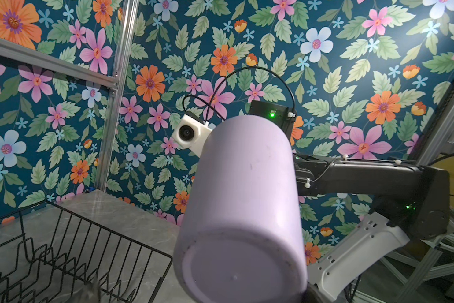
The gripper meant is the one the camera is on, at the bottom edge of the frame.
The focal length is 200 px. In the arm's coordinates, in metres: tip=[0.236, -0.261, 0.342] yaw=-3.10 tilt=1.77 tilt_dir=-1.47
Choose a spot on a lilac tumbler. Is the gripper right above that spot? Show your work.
Lilac tumbler: pixel (239, 259)
Spot straight below the gripper: (198, 297)
Error right in the picture ≈ 0.012 m
Error up in the picture ≈ 0.001 m
Picture right, in the arm's axes = (cos(yaw), sin(yaw)) = (cos(-3.10), sin(-3.10)) = (-0.999, -0.042)
Picture up, in the arm's axes = (-sin(yaw), cos(yaw)) = (0.042, -0.999)
Move = error right × picture right + error up × picture up = 0.012 × (-0.999, -0.042) + 0.001 × (0.042, -0.999) = (-0.012, -0.002) m
Target = tip + move = (0.236, -0.261) + (-0.012, -0.002) = (0.224, -0.263) m
Distance to move = √((-0.012)² + (-0.002)²) = 0.012 m
Lined up (within 0.02 m)? 0.012 < 0.02, so yes
